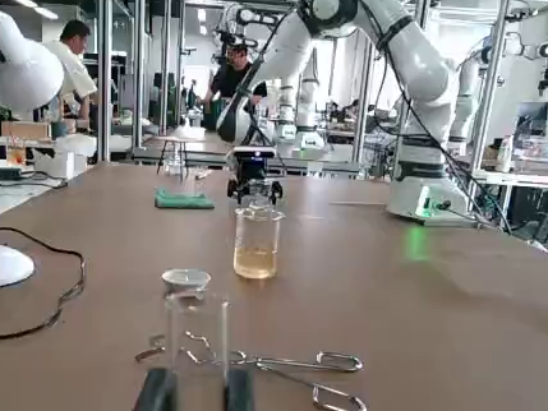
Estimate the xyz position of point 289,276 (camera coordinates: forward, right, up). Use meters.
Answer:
(0.795, 0.023, -0.114)

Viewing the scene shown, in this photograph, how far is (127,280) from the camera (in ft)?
2.315

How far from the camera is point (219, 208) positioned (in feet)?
4.130

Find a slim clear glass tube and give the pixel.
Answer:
(196, 342)

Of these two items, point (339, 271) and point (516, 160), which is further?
point (516, 160)

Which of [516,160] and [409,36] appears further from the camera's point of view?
[516,160]

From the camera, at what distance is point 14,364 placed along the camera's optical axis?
455mm

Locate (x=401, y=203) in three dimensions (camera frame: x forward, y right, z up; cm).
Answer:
(133.9, 33.1, 0.3)

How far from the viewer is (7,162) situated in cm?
174.2

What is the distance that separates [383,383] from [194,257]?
43.6 centimetres

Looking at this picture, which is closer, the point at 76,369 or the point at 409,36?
the point at 76,369

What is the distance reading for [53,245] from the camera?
837 mm

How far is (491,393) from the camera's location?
0.503 m

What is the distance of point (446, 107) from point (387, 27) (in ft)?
0.809

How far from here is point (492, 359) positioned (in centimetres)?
57.7

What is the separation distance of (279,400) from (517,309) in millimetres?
456

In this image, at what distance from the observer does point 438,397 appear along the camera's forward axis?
48.4 cm

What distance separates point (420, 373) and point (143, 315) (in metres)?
0.325
